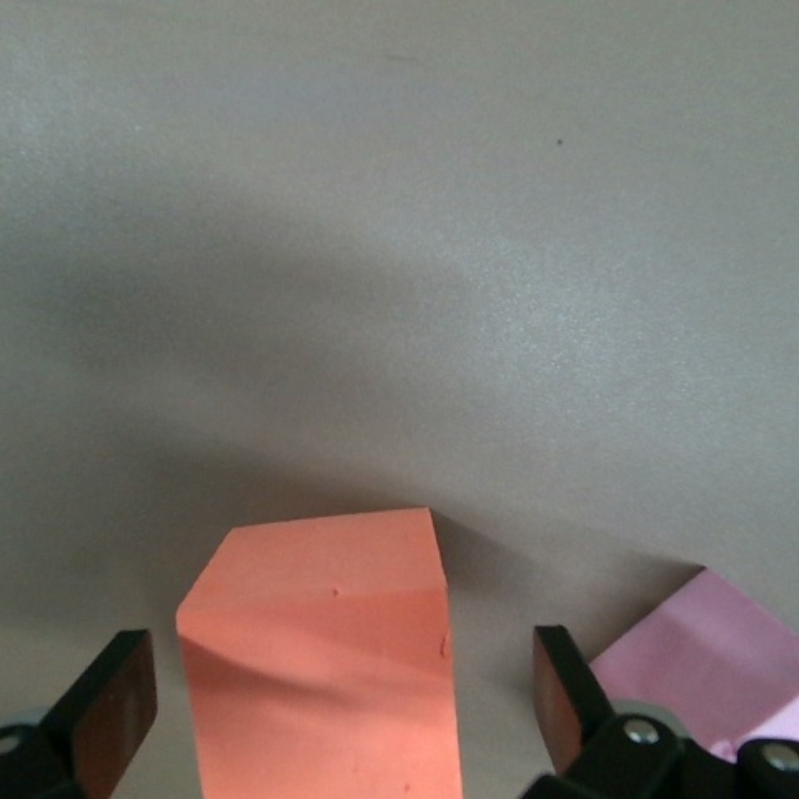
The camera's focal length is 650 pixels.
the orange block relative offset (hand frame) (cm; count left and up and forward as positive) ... (0.5, 1.3, -2.2)
